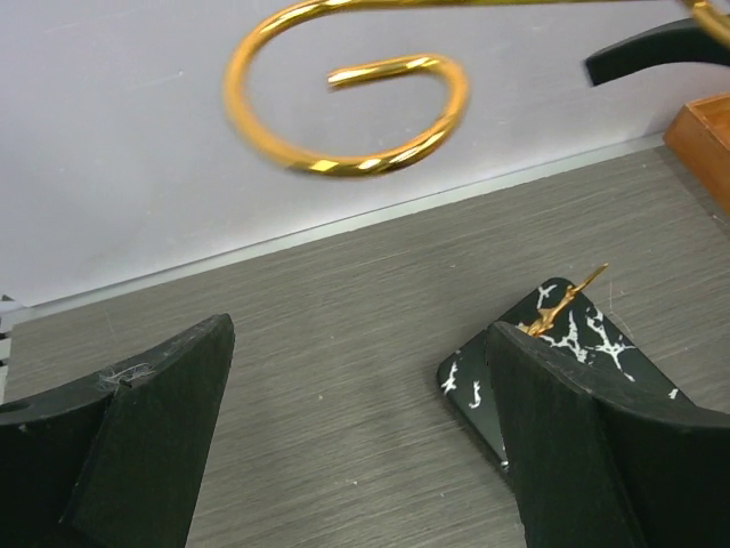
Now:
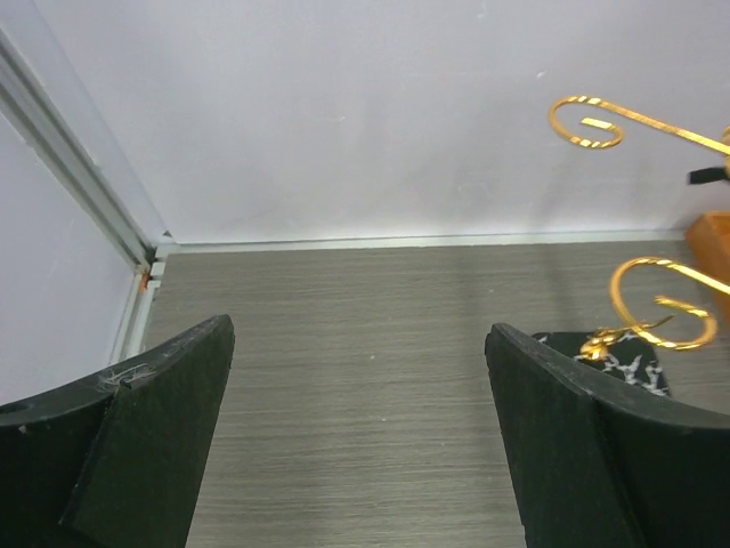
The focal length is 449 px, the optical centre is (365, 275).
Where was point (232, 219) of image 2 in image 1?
[88, 257]
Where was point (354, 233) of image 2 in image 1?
[262, 234]
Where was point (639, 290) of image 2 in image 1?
[627, 221]
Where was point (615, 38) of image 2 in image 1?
out of view
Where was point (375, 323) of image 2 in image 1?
[315, 348]
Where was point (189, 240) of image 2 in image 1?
[43, 298]
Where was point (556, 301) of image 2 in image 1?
[537, 259]
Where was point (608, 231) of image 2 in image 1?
[574, 155]
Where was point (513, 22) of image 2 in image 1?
out of view
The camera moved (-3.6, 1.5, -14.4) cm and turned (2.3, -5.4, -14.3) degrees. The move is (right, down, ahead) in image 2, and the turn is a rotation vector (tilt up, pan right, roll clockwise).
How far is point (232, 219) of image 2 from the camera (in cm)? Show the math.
In image 1: (88, 257)
Lens distortion: small
With the camera's turn undone = (88, 257) rotated by (-2.3, 5.4, 14.3) degrees = (154, 216)
Disparity in x = 154 - 232 = -78 px
Pixels from centre = 154 - 365 = -211 px
Depth = (focal length × move right - pixels from centre × move ahead) / disparity = (449 × (-3.6) - (-211) × (-14.4)) / (-78) = (-1616.4 - 3038.4) / (-78) = -4654.8 / (-78) = 59.7 cm
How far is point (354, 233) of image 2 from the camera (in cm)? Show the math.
In image 1: (262, 234)
Lens distortion: small
With the camera's turn undone = (262, 234) rotated by (-2.3, 5.4, 14.3) degrees = (316, 234)
Disparity in x = 316 - 354 = -38 px
Pixels from centre = 316 - 365 = -49 px
Depth = (focal length × move right - pixels from centre × move ahead) / disparity = (449 × (-3.6) - (-49) × (-14.4)) / (-38) = (-1616.4 - 705.6) / (-38) = -2322 / (-38) = 61.1 cm
